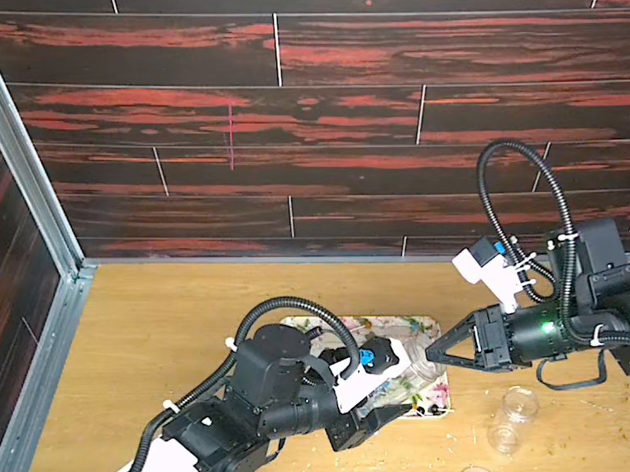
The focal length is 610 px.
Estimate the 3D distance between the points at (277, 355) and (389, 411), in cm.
16.7
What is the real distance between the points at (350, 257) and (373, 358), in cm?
65.7
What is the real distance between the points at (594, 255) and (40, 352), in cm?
98.5
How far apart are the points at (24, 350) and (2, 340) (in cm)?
8.2
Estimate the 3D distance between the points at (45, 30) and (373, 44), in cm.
48.0
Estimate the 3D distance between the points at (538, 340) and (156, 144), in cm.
72.7
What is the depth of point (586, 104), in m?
0.98
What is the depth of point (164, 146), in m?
1.03
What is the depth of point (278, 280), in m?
1.21
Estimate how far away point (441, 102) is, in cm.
96.7
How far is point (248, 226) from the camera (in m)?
1.17
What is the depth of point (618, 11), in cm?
86.5
